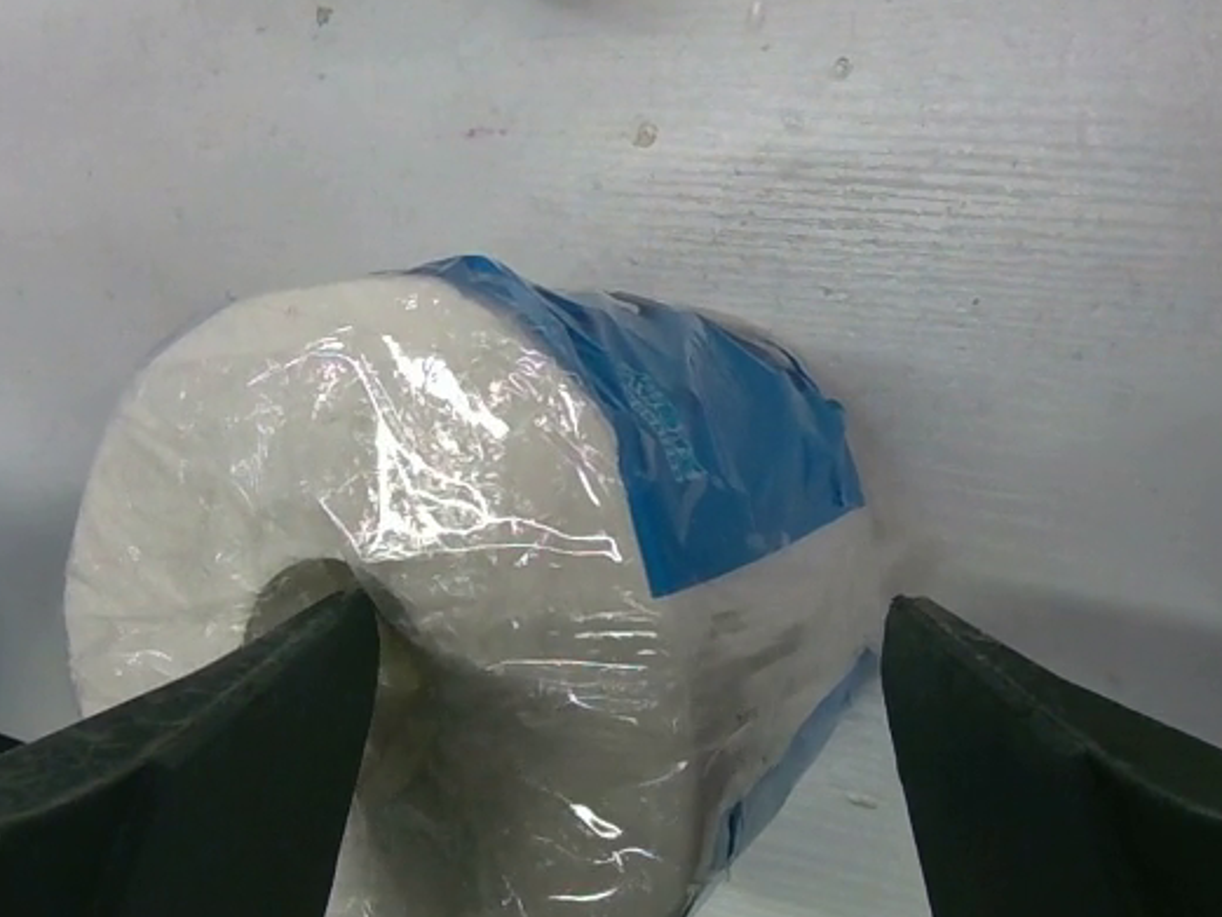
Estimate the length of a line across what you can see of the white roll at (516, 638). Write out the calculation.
Actual span: about 9.2 cm
Edge pixels: (279, 295), (694, 895)
Span in pixels = sqrt((694 - 279)^2 + (895 - 295)^2) = 730 px
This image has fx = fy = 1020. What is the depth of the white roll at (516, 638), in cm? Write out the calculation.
Depth = focal length * actual span / span in pixels = 1020 * 9.2 / 730 = 12.9 cm
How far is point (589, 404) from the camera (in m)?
0.117
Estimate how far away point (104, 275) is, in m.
0.291
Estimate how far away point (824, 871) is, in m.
0.222
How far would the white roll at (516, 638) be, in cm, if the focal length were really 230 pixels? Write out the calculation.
Depth = focal length * actual span / span in pixels = 230 * 9.2 / 730 = 2.9 cm
